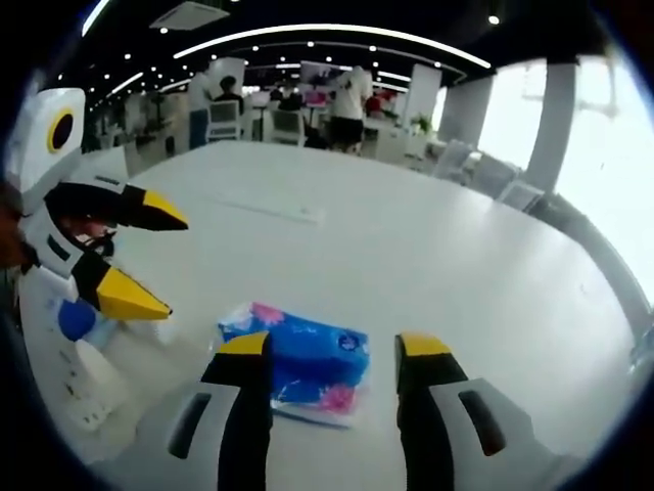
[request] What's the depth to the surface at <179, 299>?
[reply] Approximately 217 mm.
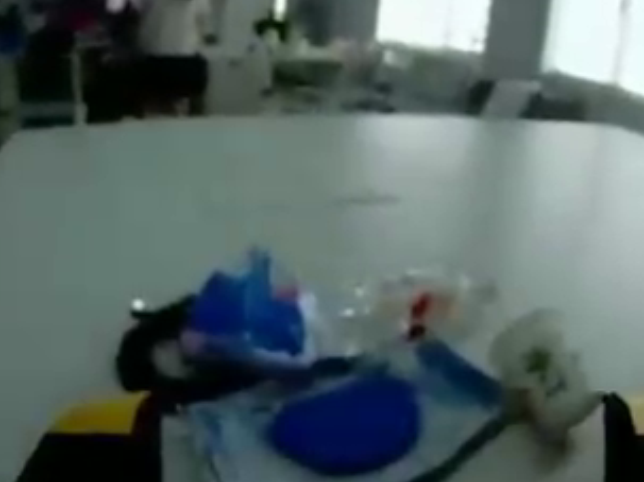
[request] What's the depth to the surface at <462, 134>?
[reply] Approximately 1187 mm.
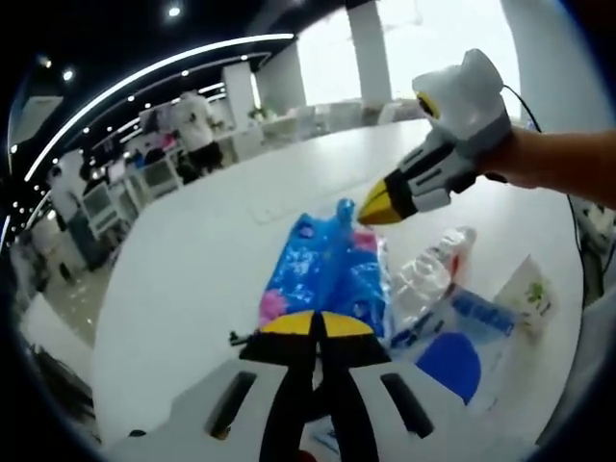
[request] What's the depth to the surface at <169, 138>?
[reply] Approximately 2203 mm.
